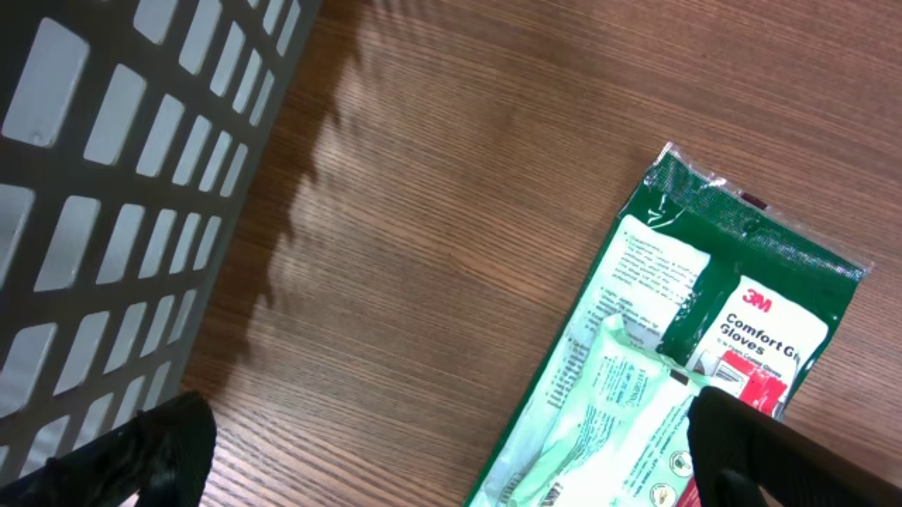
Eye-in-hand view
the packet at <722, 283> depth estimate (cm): 25.2
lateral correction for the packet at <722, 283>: right
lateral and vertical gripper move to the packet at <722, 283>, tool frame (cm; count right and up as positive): (15.0, -5.3)
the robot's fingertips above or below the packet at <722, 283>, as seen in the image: below
